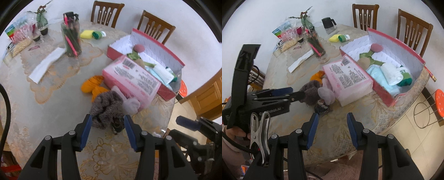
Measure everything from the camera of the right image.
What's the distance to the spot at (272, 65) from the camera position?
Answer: 59.3 centimetres
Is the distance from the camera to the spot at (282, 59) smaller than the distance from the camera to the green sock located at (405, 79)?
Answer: no
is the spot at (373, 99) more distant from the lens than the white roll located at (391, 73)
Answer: yes
